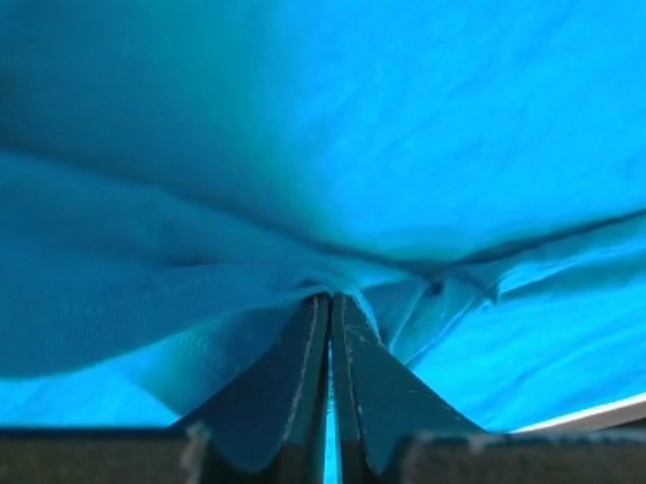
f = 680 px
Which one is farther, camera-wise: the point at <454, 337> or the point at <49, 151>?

point at <454, 337>

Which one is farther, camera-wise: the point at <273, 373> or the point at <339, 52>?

point at <339, 52>

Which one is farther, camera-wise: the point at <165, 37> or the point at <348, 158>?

point at <348, 158>

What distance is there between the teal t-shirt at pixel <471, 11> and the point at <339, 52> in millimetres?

29

